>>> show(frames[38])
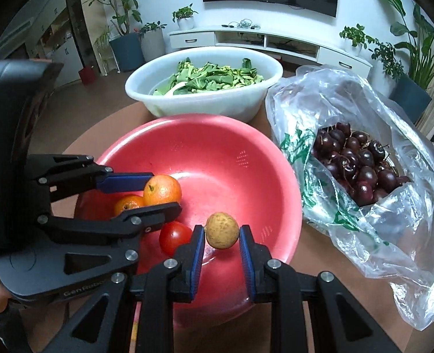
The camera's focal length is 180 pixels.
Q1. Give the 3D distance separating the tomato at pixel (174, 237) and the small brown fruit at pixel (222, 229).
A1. 4.9 cm

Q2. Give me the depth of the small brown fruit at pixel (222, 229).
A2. It's about 11.3 cm away.

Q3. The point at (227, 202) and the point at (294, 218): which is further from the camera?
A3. I think the point at (227, 202).

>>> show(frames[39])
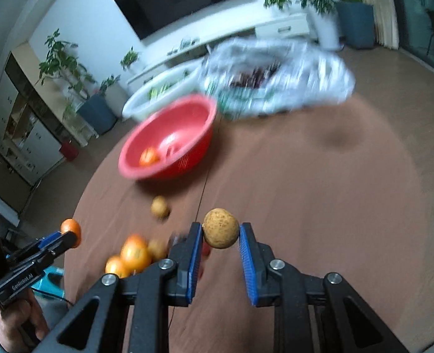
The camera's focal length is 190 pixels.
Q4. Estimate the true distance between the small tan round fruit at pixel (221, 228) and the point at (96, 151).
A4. About 252.1 cm, straight-line.

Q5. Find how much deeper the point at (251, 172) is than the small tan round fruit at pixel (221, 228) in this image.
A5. About 13.5 cm further away.

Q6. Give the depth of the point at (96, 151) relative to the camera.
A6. Close to 207.8 cm.

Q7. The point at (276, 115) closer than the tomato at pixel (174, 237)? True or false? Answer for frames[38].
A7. False

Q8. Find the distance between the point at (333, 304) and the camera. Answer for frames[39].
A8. Around 5.0 cm.

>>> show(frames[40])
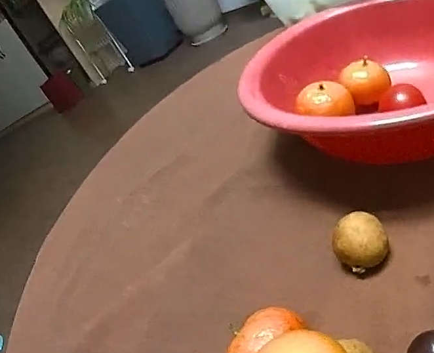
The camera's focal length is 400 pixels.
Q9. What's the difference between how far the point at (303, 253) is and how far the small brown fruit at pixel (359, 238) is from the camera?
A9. Estimated 3.6 cm.

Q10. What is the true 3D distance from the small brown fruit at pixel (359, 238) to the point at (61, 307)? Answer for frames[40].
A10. Around 23.5 cm.

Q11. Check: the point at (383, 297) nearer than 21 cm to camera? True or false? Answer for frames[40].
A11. True

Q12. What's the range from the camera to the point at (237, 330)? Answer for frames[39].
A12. Depth: 13.5 cm.

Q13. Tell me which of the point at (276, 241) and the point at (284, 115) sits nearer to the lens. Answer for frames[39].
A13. The point at (276, 241) is the nearer one.

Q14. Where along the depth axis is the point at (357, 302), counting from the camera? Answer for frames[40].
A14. Estimated at 16.6 cm.

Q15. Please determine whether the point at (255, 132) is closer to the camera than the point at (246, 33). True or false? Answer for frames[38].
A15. True

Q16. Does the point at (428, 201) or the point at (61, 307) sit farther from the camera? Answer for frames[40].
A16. The more distant is the point at (61, 307).

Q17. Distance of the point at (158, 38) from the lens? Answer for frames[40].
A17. The point at (158, 38) sits about 246.1 cm away.

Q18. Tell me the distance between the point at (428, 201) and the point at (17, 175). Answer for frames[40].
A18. Somewhere around 285.9 cm.

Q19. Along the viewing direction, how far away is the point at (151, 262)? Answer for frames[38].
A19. 14.8 cm from the camera.

